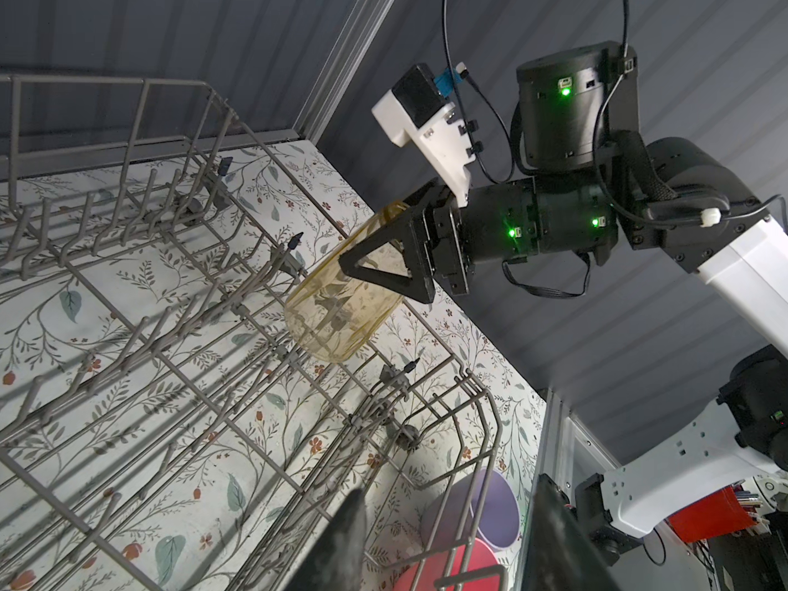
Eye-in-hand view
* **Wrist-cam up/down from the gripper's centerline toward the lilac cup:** down
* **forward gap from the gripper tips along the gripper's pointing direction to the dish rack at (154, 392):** 0.207 meters
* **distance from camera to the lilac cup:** 0.415 meters
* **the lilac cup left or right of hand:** right
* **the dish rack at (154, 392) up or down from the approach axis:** down
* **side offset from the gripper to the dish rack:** left 0.272 meters
